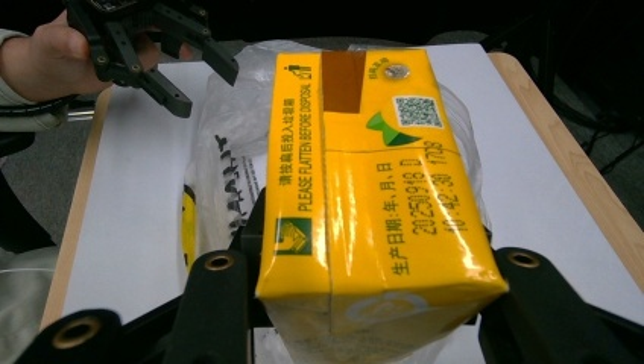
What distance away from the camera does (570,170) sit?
0.393 metres

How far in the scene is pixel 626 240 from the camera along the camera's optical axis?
34.8 centimetres

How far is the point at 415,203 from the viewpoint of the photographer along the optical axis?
0.229ft

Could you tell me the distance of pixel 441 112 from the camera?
0.083m

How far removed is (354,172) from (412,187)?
0.51 inches

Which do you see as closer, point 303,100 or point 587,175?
point 303,100

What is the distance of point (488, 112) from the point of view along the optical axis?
41.0 cm

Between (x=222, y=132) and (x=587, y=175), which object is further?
(x=587, y=175)

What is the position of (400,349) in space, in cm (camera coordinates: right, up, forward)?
(2.2, -4.7, 9.1)

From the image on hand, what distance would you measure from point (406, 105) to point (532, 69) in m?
1.550

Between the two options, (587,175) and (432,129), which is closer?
(432,129)

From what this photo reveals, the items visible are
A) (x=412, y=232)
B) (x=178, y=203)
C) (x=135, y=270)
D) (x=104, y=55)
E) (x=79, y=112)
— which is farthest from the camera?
(x=79, y=112)

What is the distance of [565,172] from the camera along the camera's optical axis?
391 millimetres

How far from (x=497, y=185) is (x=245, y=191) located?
0.268 metres

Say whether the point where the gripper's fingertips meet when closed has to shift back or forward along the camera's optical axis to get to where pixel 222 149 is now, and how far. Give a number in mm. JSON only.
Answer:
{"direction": "forward", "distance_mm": 205}

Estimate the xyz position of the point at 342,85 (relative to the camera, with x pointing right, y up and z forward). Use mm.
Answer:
(6, 26, 89)

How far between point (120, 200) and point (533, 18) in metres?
1.437

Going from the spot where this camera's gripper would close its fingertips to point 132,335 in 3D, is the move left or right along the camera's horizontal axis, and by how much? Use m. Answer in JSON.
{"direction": "left", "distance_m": 0.045}

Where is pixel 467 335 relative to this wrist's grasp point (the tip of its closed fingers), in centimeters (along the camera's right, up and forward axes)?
(11.4, -12.3, 16.4)

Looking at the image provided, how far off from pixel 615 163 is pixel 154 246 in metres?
1.544

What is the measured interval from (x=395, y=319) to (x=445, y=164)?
36mm

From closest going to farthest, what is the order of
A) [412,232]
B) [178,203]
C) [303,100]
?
1. [412,232]
2. [303,100]
3. [178,203]

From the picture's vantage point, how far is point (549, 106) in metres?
0.447

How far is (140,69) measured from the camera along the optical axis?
24.9 centimetres

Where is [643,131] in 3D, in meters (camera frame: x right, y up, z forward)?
(1.233, 0.196, 1.259)

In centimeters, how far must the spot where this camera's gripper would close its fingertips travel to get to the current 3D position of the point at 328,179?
4.0

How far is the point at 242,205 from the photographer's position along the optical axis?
32.8 centimetres
